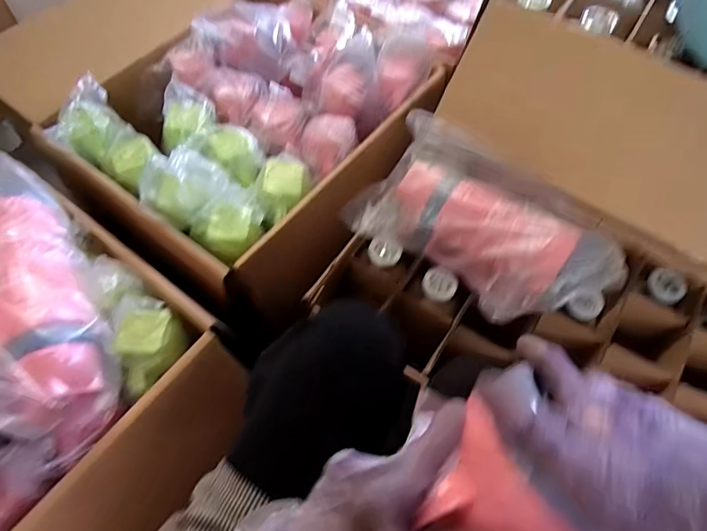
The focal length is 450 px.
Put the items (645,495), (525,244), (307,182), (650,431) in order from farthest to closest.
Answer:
1. (307,182)
2. (525,244)
3. (650,431)
4. (645,495)

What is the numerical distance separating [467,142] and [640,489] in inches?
23.56

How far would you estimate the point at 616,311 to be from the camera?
725mm

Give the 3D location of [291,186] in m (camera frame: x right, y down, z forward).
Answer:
(-0.099, -0.127, 0.715)

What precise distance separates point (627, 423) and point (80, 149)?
0.849 m

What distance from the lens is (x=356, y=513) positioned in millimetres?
232

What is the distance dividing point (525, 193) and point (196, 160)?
496 millimetres

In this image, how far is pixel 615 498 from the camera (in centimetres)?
20.1

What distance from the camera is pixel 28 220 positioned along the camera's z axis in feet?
1.792

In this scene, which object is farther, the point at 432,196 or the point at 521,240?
the point at 432,196

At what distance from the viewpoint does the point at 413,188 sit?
0.708 metres

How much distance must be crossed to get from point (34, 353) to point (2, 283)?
0.321 feet

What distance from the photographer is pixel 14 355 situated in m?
0.472

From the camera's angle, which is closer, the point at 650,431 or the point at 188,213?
the point at 650,431

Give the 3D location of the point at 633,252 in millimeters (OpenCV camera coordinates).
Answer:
(482, -23, 790)

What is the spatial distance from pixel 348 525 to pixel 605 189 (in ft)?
2.015

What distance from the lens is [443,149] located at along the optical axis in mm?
709

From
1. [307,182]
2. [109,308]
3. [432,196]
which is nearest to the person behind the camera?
[109,308]

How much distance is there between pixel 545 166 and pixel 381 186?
0.831 feet

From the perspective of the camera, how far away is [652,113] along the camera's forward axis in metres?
0.614

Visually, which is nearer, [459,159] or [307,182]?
[459,159]

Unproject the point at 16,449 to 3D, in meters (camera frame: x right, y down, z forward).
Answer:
(-0.369, 0.202, 0.486)

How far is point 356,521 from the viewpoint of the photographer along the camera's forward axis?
231mm
